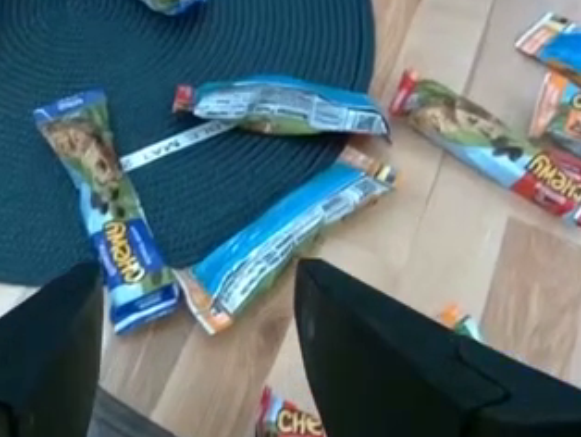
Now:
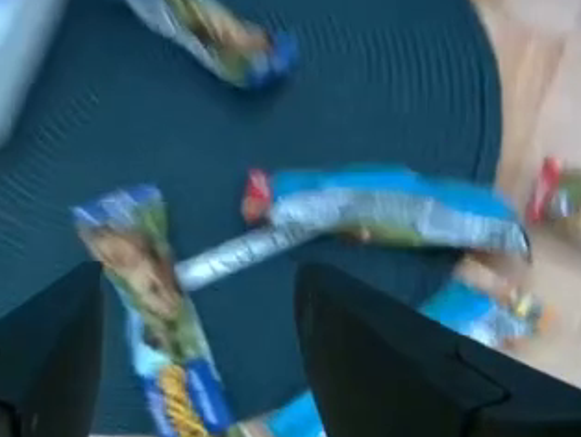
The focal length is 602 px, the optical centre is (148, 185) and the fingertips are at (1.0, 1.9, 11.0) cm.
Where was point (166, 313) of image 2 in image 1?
[112, 184]
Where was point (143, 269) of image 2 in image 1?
[92, 151]
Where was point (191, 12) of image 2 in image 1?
out of view
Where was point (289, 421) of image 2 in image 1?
[209, 261]
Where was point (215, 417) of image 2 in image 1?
[151, 261]
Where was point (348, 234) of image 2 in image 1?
[255, 125]
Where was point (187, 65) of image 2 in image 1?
out of view
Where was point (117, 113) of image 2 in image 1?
[65, 37]
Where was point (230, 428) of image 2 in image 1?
[163, 269]
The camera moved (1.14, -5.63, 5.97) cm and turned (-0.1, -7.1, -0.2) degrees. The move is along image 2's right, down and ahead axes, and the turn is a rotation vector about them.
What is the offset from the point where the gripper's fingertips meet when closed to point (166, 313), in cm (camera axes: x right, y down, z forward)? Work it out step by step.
Same point in image 1: (112, 184)
Lens distortion: small
Corrected for the turn = (112, 184) rotated by (0.1, 7.1, 0.2) degrees = (187, 183)
Shift in y = 183 - 313 = -130 px
Pixels from centre = 183 - 185 = -2 px
Depth = (focal length × move down - pixels from centre × move ahead) / shift = (602 × (-5.63) - (-2) × 5.97) / (-130) = (-3389.26 - (-11.94)) / (-130) = -3377.32 / (-130) = 26.0 cm
Right of the camera = (x - centre x) × depth / focal length = (166 - 148) × 26.0 / 602 = 0.8 cm
Down from the camera = (y - centre y) × depth / focal length = (313 - 185) × 26.0 / 602 = 5.5 cm
Offset = (right, down, depth) - fingertips = (0.8, 5.5, 26.0) - (1.0, 1.9, 11.0) = (-0.2, 3.6, 15.0) cm
Would the fingertips close on that exact spot? no
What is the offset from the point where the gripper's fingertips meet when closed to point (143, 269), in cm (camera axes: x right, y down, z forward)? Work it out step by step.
Same point in image 1: (92, 151)
Lens distortion: small
Corrected for the turn = (92, 151) rotated by (0.1, 7.1, 0.2) degrees = (167, 150)
Shift in y = 150 - 269 = -119 px
Pixels from centre = 150 - 185 = -35 px
Depth = (focal length × move down - pixels from centre × move ahead) / shift = (602 × (-5.63) - (-35) × 5.97) / (-119) = (-3389.26 - (-208.95)) / (-119) = -3180.31 / (-119) = 26.7 cm
Right of the camera = (x - centre x) × depth / focal length = (143 - 148) × 26.7 / 602 = -0.2 cm
Down from the camera = (y - centre y) × depth / focal length = (269 - 185) × 26.7 / 602 = 3.7 cm
Offset = (right, down, depth) - fingertips = (-0.2, 3.7, 26.7) - (1.0, 1.9, 11.0) = (-1.2, 1.8, 15.7) cm
Would the fingertips close on that exact spot? no
